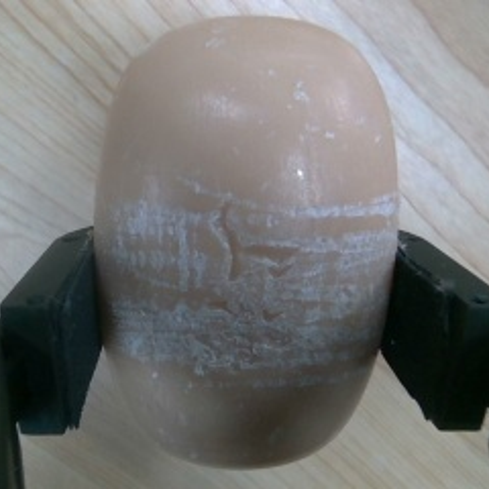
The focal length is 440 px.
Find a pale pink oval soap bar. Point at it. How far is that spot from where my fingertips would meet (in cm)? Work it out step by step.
Where the fingertips would meet: pixel (246, 270), depth ~ 11.2 cm
Pale pink oval soap bar: pixel (245, 204), depth ~ 6.6 cm
Ahead = object depth - fingertip depth = 6.6 - 11.2 = -4.6 cm
Right of the fingertips ~ -0.4 cm
Down from the fingertips ~ -1.2 cm
Straight-line distance = sqrt(ahead**2 + right**2 + down**2) = sqrt((-4.6)**2 + (-0.4)**2 + (-1.2)**2) = 4.8 cm
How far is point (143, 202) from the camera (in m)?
0.07
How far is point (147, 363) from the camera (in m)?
0.08
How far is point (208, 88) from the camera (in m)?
0.07
